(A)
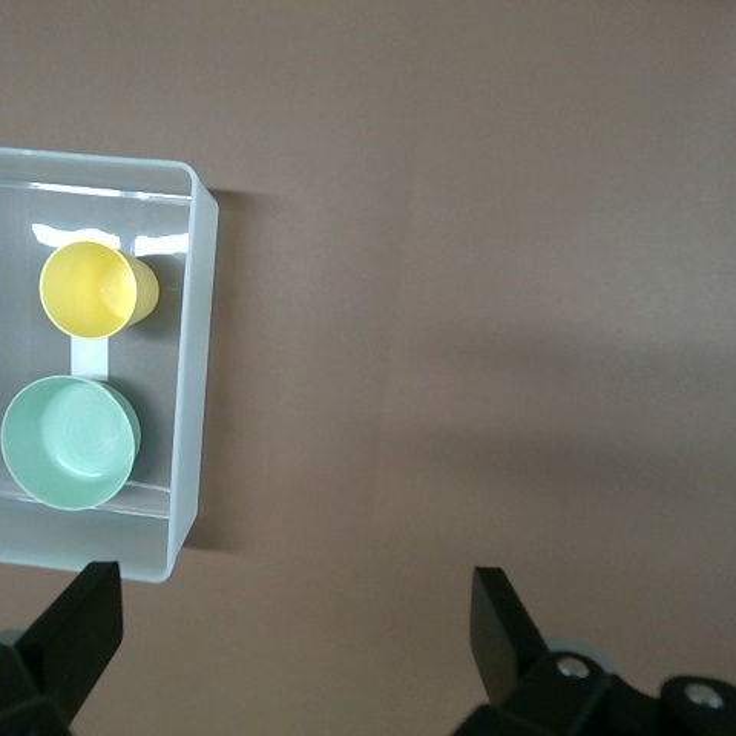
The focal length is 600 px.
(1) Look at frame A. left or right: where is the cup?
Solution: left
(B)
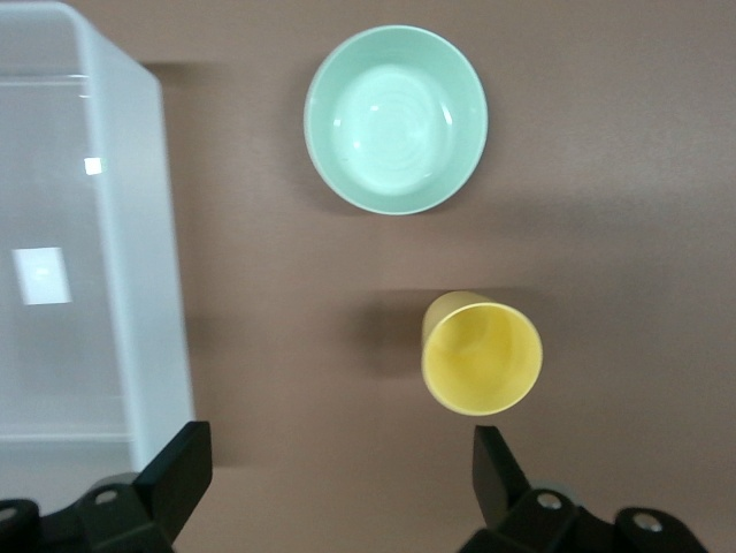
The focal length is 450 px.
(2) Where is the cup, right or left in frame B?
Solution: right
